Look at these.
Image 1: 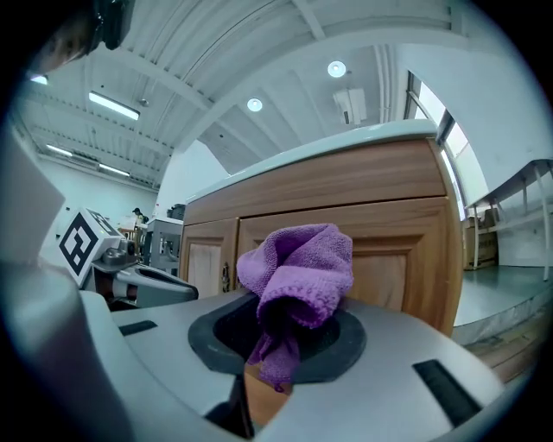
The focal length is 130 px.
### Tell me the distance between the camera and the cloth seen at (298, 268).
81 millimeters.

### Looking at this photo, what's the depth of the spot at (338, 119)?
Close to 3940 millimeters.

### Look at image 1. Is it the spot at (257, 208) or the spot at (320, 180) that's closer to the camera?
Pretty sure it's the spot at (320, 180).

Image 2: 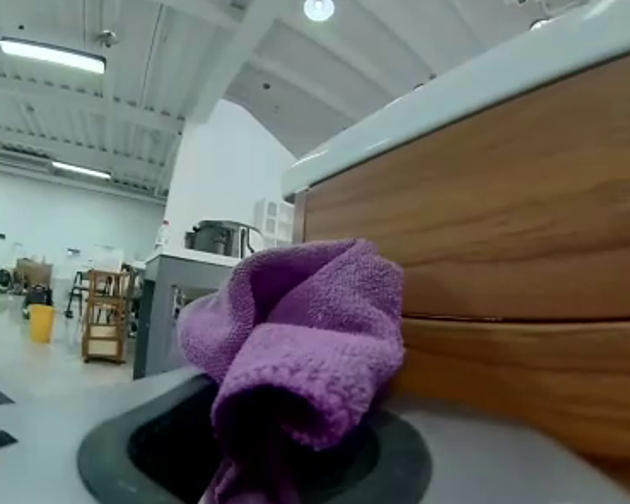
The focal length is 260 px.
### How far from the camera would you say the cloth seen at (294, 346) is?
Estimated at 70 millimeters.

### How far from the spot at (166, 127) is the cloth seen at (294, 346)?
Estimated: 4062 millimeters.

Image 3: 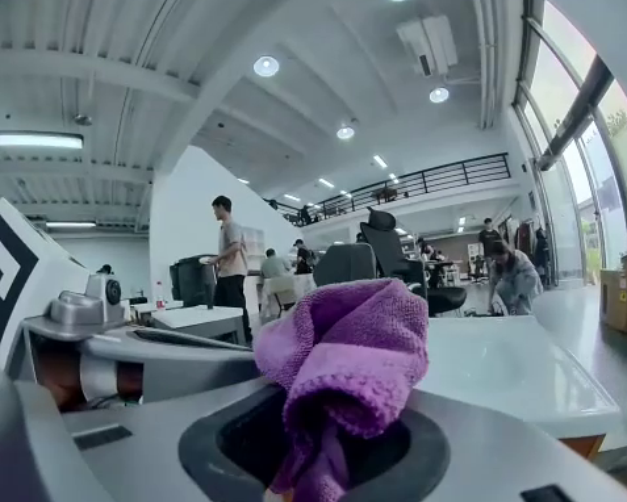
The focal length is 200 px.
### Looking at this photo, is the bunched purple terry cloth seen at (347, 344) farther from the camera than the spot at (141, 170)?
no

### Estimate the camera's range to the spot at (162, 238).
The camera is 2654 millimeters from the spot at (162, 238).

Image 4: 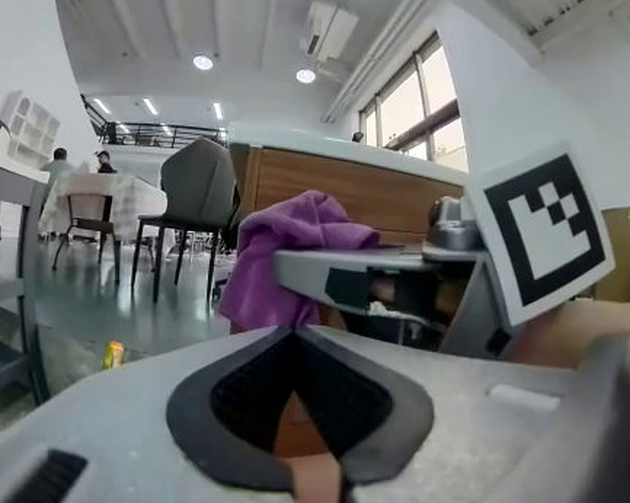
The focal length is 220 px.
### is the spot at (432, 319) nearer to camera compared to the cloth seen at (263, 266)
yes

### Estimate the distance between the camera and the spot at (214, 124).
I'd say 5202 millimeters.

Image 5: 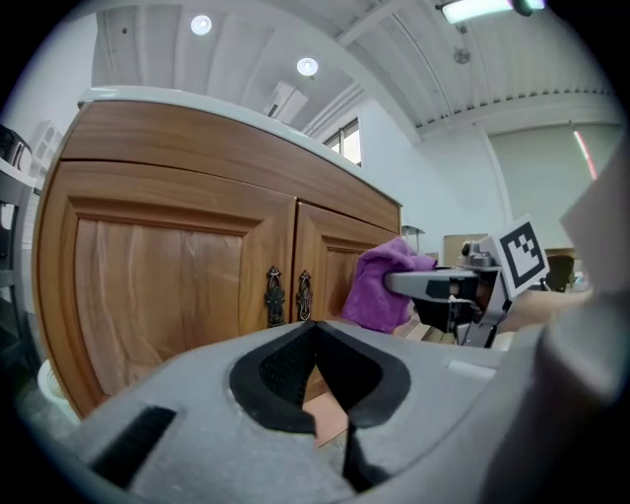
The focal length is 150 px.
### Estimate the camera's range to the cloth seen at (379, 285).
Roughly 177 millimeters.

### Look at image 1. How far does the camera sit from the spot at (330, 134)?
The depth is 4697 millimeters.

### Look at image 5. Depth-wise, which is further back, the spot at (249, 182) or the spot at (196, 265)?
It would be the spot at (249, 182).

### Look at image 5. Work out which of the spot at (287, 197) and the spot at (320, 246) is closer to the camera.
The spot at (287, 197) sits closer.

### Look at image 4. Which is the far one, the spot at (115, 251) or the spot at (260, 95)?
The spot at (260, 95) is the more distant one.

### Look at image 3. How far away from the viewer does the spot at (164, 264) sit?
Approximately 2618 millimeters.

